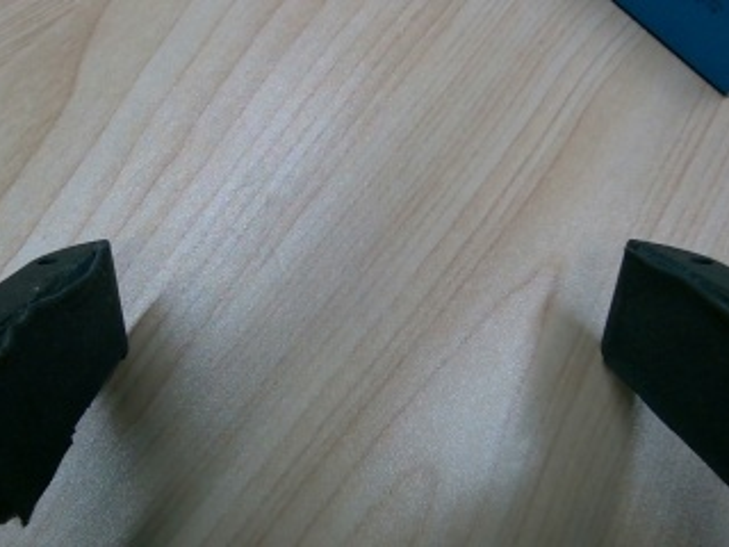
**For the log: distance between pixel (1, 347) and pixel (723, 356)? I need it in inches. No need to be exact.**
4 in

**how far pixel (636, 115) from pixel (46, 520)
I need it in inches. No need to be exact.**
6 in

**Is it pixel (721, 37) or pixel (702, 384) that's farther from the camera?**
Pixel (721, 37)

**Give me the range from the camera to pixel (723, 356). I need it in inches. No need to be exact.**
3 in

